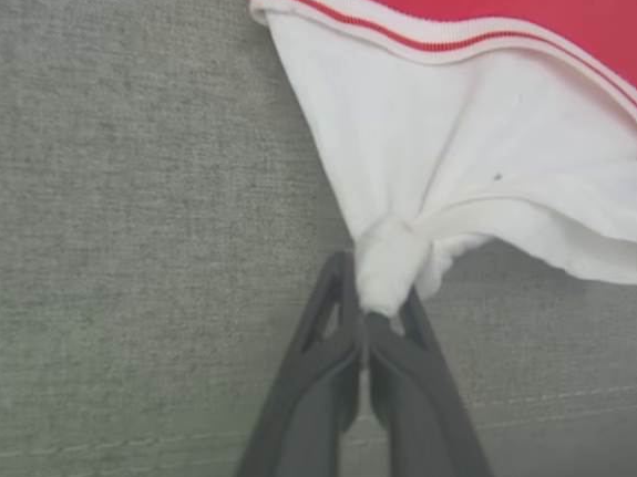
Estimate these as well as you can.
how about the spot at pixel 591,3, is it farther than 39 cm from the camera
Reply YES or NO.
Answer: NO
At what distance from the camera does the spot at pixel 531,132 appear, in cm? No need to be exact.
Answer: Its depth is about 16 cm.
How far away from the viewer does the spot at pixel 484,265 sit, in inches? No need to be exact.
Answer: Its depth is about 6 in.
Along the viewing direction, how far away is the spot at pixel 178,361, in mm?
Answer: Roughly 130 mm.
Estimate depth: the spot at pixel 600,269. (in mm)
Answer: Close to 151 mm.
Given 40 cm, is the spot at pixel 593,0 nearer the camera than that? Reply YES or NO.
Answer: YES
